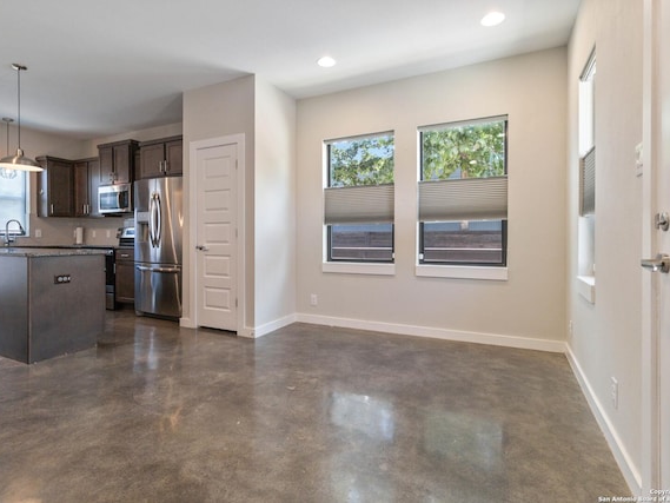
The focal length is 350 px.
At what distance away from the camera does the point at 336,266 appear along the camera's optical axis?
4425 mm

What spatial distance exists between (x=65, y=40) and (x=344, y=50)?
258 cm

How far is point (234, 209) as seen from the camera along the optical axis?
4015mm

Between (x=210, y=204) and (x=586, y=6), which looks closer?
(x=586, y=6)

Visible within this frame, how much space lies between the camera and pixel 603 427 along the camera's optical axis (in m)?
2.03

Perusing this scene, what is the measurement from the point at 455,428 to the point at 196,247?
3427 millimetres

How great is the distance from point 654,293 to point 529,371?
1884 mm

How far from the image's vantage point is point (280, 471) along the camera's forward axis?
5.41 feet

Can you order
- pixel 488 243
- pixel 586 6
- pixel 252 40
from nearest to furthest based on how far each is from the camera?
pixel 586 6 → pixel 252 40 → pixel 488 243

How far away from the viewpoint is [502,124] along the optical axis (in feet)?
12.2

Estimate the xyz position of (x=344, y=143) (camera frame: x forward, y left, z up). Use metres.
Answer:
(4.49, -0.11, 1.38)

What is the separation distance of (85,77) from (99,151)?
6.67 ft

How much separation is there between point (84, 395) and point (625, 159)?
3532 mm

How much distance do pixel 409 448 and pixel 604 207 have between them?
5.78 feet

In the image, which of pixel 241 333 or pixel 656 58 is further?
pixel 241 333

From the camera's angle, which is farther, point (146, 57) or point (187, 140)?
point (187, 140)

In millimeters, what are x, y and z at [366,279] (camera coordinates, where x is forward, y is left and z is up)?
(4286, -381, -344)

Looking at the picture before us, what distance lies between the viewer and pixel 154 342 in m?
3.67

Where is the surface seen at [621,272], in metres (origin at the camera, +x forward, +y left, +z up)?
(1.79, -1.41, -0.10)

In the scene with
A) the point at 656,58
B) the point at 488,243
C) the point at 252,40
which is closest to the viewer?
the point at 656,58

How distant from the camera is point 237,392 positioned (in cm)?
249

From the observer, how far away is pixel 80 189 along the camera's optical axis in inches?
236

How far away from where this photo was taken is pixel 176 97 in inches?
176
